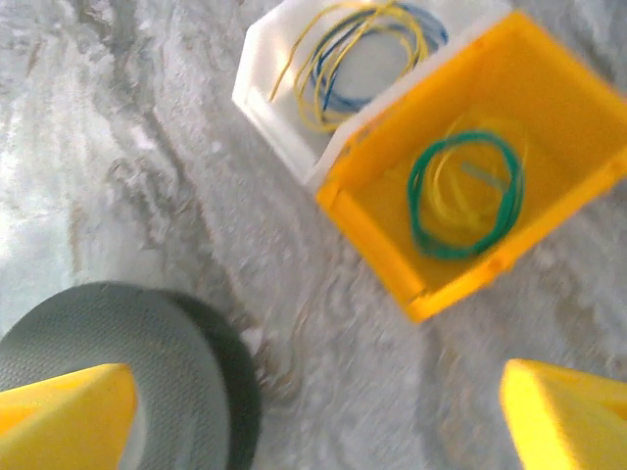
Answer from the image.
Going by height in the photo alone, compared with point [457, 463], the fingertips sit higher.
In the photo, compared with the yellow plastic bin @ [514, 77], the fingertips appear lower.
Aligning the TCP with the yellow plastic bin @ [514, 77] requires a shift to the right.
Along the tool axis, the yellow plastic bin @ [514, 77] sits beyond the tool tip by 21.9 cm.
